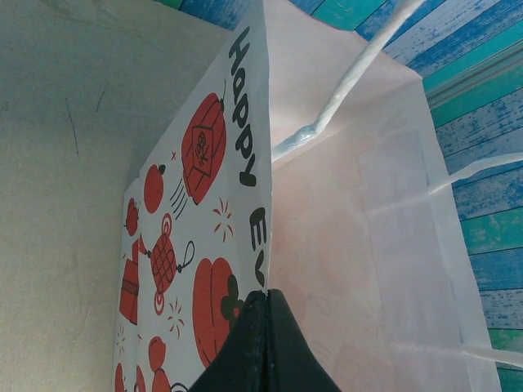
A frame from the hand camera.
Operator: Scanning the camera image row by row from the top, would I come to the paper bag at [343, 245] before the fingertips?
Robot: yes
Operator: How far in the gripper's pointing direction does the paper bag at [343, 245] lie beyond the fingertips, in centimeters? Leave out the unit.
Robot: 10.9
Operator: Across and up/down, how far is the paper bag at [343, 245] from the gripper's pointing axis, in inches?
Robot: right 2.1 / down 2.2
